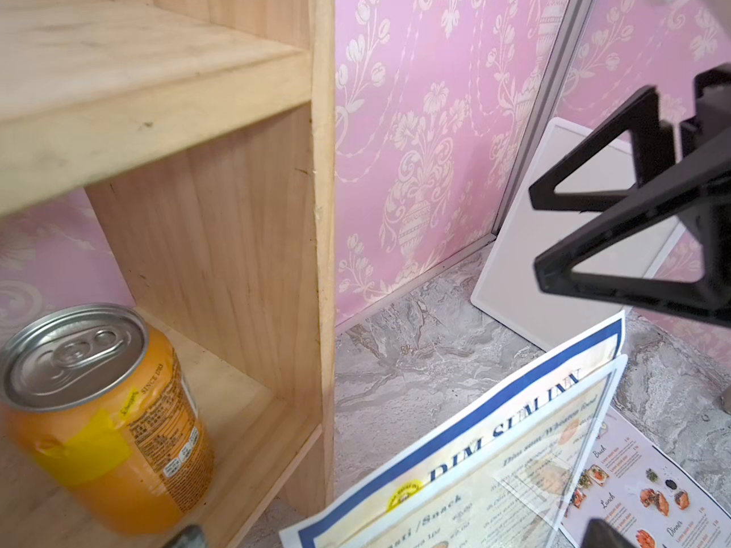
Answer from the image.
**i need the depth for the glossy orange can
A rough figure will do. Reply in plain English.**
Its depth is about 0.15 meters.

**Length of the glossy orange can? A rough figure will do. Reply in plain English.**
Looks like 0.12 meters.

